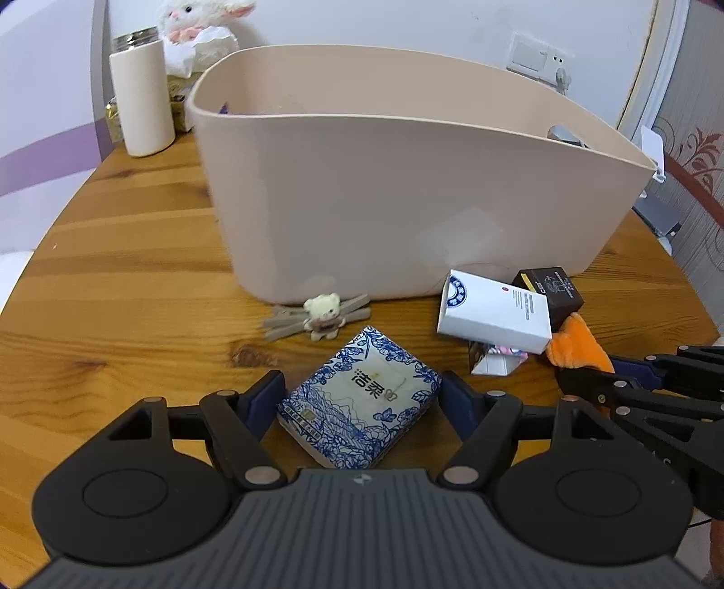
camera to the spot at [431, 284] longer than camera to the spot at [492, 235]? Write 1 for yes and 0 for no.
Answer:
1
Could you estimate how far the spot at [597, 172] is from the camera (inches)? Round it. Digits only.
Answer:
5
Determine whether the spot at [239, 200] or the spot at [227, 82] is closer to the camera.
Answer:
spot at [239, 200]
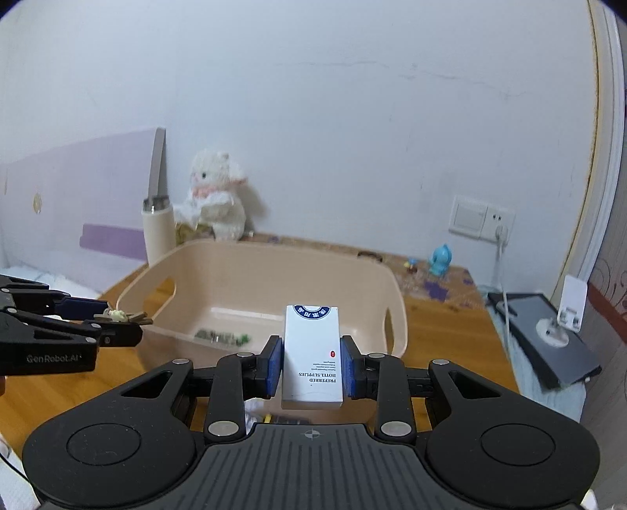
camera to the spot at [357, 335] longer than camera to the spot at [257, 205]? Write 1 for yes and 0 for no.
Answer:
0
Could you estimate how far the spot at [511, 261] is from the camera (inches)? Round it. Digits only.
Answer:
26
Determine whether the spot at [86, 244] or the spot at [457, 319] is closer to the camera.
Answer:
spot at [457, 319]
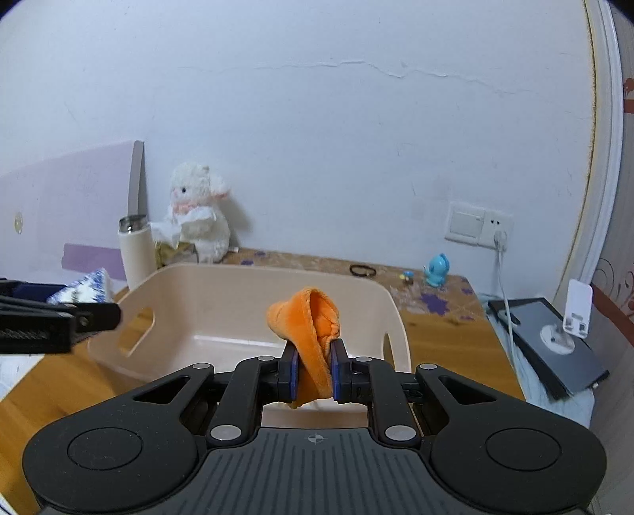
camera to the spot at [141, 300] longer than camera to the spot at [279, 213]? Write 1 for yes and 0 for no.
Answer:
0
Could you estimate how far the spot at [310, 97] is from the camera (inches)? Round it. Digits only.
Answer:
21
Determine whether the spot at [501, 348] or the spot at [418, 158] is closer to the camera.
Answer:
spot at [501, 348]
